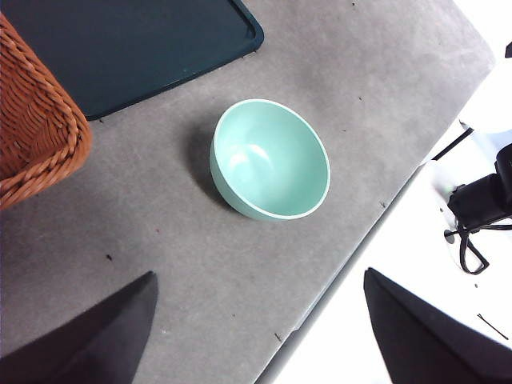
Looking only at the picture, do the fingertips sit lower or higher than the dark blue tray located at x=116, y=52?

In the picture, the fingertips appear lower than the dark blue tray located at x=116, y=52.

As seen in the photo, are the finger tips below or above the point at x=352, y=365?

In the photo, the finger tips are above the point at x=352, y=365.

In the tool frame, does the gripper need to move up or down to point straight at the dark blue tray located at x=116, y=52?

Move up.

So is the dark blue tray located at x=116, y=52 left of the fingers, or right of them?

That's left.

